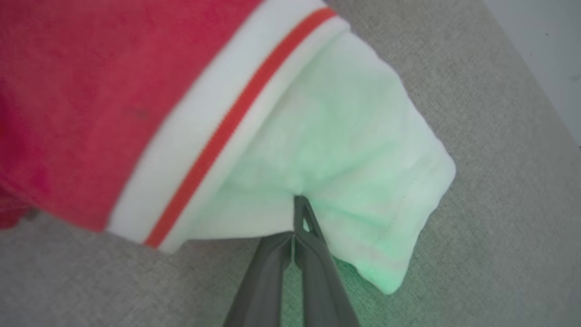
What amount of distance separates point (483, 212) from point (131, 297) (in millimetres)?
207

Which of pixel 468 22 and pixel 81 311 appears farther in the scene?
pixel 468 22

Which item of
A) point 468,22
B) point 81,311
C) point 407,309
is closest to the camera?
point 81,311

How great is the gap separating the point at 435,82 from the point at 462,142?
0.044m

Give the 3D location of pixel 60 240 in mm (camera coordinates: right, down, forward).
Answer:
(-93, 32, 88)

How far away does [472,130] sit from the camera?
151 mm

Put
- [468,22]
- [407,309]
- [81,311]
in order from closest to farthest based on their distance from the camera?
[81,311] < [407,309] < [468,22]

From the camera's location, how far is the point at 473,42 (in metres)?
0.161

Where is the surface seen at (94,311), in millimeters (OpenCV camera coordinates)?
(-82, 63, 90)

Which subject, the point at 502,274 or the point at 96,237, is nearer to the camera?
the point at 96,237

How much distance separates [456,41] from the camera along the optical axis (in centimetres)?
15.6

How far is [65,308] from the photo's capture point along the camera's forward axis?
88 mm

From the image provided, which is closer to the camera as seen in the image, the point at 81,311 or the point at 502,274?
the point at 81,311

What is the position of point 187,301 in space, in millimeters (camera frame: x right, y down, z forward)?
(-45, 61, 98)

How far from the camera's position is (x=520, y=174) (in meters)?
0.163

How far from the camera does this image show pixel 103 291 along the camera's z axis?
0.298 ft

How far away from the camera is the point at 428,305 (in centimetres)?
12.9

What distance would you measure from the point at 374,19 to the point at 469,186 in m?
0.124

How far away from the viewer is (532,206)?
6.47 inches

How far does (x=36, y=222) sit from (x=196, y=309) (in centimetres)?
7.5

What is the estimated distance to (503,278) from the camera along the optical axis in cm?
14.9

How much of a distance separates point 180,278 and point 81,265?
4.0cm

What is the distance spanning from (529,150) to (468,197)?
0.274 ft
